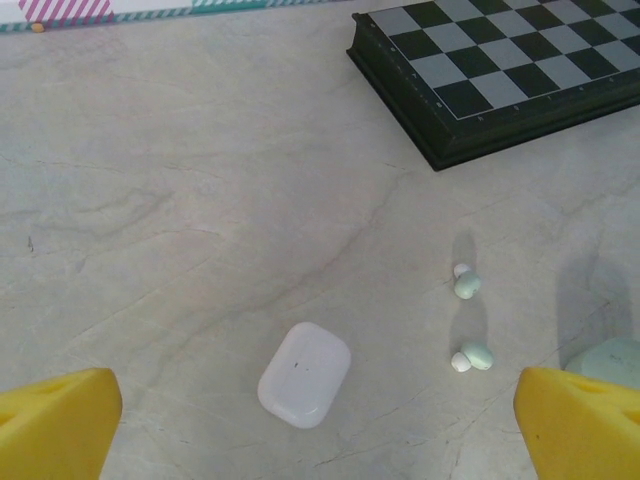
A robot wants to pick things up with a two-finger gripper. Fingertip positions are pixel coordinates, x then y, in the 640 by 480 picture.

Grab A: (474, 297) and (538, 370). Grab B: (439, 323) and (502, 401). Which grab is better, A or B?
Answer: B

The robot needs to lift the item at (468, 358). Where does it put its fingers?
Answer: [[461, 328], [475, 388]]

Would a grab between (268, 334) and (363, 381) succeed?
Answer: Yes

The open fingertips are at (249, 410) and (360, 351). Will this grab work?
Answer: Yes

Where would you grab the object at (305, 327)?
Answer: [[260, 349], [351, 402]]

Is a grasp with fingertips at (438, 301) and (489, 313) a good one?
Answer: No

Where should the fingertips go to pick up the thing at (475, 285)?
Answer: [[439, 278], [488, 288]]

